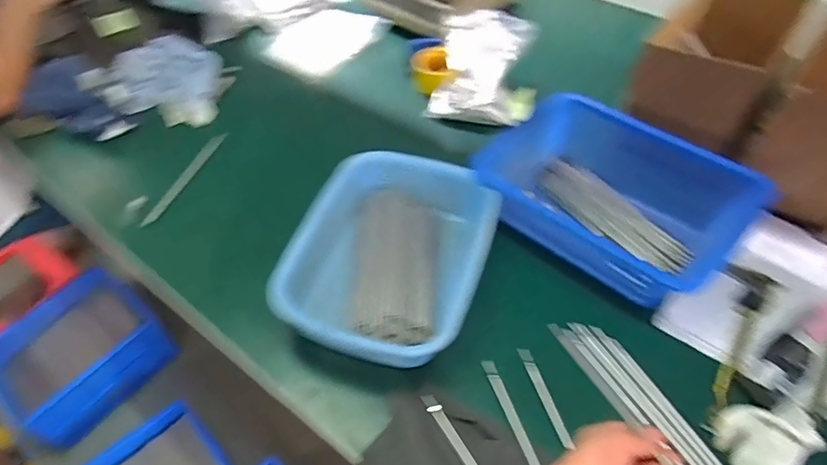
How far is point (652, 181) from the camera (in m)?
0.71
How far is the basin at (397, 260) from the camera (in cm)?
71.6
